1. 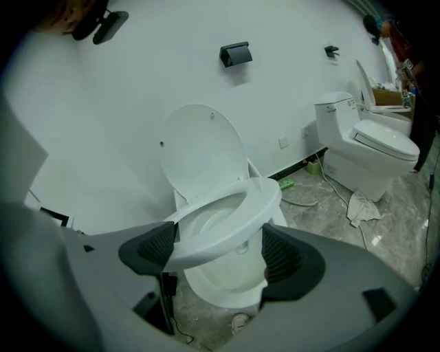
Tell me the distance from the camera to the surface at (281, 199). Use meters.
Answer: 0.744 metres
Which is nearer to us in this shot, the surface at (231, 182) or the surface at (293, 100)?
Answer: The surface at (231, 182)
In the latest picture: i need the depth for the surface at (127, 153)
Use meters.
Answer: 0.669 metres
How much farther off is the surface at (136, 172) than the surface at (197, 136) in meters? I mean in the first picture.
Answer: 0.350 metres
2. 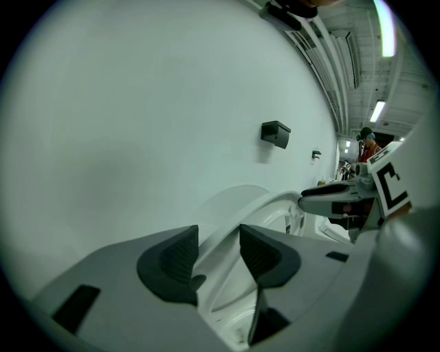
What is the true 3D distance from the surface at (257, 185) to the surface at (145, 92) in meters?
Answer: 0.730 metres
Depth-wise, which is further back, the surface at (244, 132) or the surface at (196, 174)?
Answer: The surface at (244, 132)
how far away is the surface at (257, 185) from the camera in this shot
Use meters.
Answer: 0.634 metres
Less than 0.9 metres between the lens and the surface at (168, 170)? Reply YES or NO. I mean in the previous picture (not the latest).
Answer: YES
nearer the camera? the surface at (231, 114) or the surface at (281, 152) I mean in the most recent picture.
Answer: The surface at (231, 114)
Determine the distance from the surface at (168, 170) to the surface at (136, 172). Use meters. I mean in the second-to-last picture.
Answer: 0.586 metres
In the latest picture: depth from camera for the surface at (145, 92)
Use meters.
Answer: 0.264 metres
